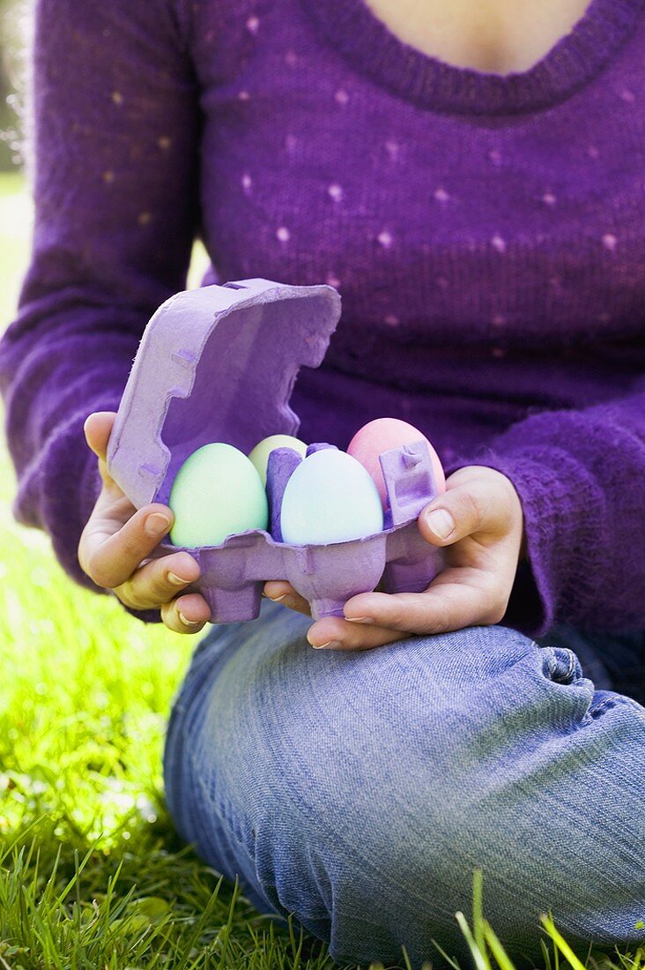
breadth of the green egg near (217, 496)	1.9 inches
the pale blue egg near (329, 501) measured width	1.8 inches
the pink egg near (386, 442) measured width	1.8 inches
